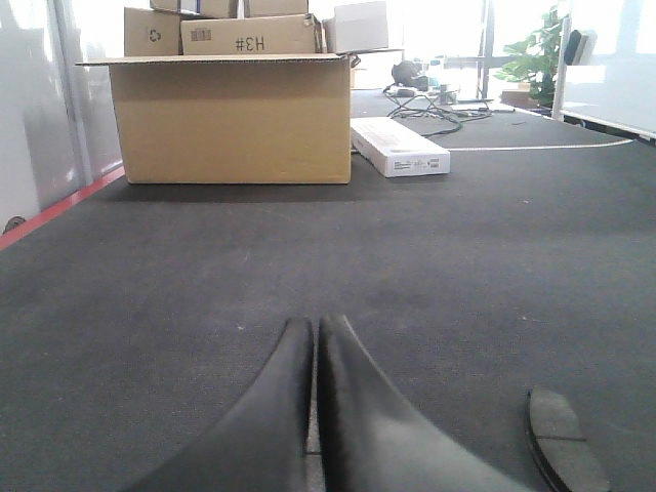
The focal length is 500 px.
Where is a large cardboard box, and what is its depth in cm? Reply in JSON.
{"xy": [256, 118], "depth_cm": 97.6}
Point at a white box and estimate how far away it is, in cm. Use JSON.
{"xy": [356, 30], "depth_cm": 85.3}
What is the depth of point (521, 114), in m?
1.940
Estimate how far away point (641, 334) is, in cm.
46.9
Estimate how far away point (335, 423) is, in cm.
7.9
